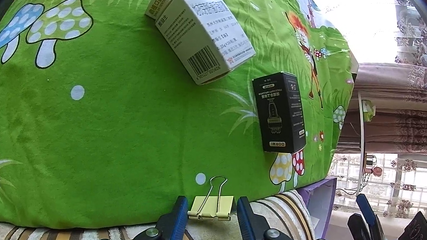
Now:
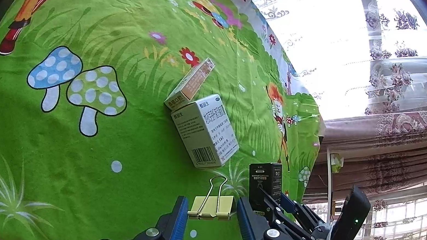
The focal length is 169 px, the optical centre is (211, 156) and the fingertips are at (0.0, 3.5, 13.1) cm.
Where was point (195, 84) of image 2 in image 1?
out of view
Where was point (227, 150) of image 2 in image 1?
[237, 52]
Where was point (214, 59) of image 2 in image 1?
out of view
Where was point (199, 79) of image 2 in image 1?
out of view
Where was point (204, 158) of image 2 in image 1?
[205, 66]
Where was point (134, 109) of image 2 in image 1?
[103, 25]
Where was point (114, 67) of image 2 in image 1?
out of view
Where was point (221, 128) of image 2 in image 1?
[223, 24]
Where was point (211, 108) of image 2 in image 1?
[204, 1]
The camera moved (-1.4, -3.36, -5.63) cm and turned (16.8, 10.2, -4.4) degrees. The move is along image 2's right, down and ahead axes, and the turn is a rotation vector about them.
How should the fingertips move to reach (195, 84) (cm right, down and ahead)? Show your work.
Same point in image 1: out of view, so can't triangulate
Depth by eye ≈ 16.2 cm
Right of the camera ≈ -1.7 cm
Down from the camera ≈ -7.4 cm
From the fingertips = (right, down, depth) - fingertips = (-1.7, -7.4, 16.2) - (0.0, 3.5, 13.1) = (-1.7, -10.9, 3.1) cm
Between the fingers? no
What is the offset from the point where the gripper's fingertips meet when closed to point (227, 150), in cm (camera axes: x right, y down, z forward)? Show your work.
Same point in image 1: (237, 52)
Lens distortion: too large to triangulate
Depth by eye ≈ 17.5 cm
Right of the camera = (x - centre x) * depth / focal length = (227 - 211) * 17.5 / 169 = 1.7 cm
Down from the camera = (y - centre y) * depth / focal length = (150 - 156) * 17.5 / 169 = -0.6 cm
From the fingertips = (right, down, depth) - fingertips = (1.7, -0.6, 17.5) - (0.0, 3.5, 13.1) = (1.7, -4.1, 4.4) cm
Between the fingers? no
